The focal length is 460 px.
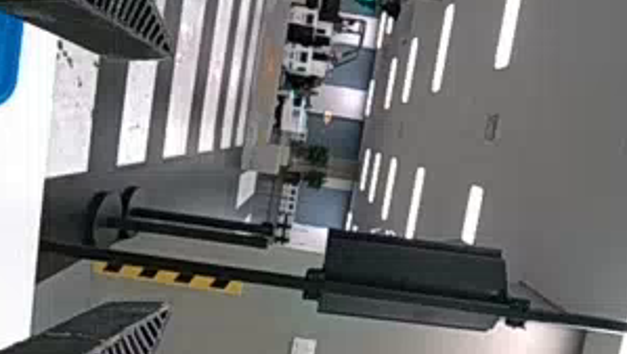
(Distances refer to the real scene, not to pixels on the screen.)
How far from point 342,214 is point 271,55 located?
433.9 centimetres

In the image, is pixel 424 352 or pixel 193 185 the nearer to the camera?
pixel 424 352

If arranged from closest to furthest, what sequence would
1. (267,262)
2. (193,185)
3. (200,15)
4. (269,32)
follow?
(267,262) → (200,15) → (193,185) → (269,32)

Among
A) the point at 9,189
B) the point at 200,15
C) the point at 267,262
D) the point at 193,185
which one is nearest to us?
the point at 9,189

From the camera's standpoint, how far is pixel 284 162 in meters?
6.798

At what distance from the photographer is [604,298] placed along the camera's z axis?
2211 millimetres

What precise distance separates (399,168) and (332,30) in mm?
2661

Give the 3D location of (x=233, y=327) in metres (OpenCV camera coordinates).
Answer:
(-0.400, 0.765, 2.307)

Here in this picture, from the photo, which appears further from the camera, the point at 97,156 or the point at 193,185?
the point at 193,185

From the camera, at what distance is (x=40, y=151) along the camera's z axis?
51.8cm

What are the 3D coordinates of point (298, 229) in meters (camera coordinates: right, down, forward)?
(-0.297, 1.104, 9.565)

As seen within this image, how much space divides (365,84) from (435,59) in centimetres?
292.7

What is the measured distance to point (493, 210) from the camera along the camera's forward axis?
3719mm

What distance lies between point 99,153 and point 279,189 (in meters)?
7.119

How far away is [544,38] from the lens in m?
3.278

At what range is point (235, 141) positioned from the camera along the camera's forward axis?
5.385 meters

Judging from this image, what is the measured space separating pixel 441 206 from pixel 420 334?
3045 mm

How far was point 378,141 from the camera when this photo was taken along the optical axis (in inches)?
366.01

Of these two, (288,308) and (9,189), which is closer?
(9,189)

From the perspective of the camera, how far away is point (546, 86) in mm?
3126

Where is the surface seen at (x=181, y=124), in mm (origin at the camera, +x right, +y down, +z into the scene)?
(-949, -378, 3322)

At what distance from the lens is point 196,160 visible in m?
3.843

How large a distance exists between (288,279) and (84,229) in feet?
3.770
